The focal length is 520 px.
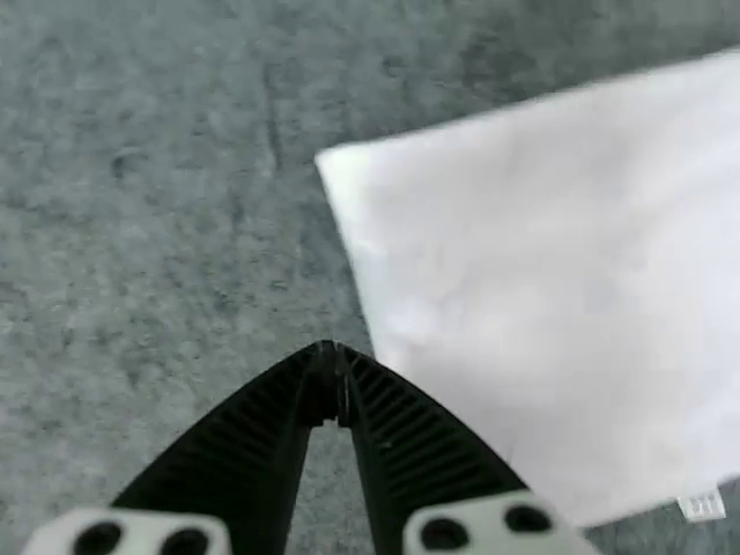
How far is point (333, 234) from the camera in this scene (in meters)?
0.186

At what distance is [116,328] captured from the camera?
0.185 metres

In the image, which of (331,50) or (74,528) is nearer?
(74,528)

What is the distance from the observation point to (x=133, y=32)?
174mm

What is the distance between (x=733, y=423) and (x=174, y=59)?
9.68 inches

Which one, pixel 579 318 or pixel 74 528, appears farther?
pixel 579 318

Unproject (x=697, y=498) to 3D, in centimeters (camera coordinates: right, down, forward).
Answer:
(13.7, 9.2, 21.0)

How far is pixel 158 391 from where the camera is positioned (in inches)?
7.42

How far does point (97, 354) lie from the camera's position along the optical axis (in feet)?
0.609

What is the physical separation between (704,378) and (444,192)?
123 mm

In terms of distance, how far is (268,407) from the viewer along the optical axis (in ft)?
0.344

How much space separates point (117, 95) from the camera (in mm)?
176

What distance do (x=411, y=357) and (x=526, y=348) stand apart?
0.141 ft

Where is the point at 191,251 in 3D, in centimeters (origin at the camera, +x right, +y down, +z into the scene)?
(-5.7, -0.7, 18.3)

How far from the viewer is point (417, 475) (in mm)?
87
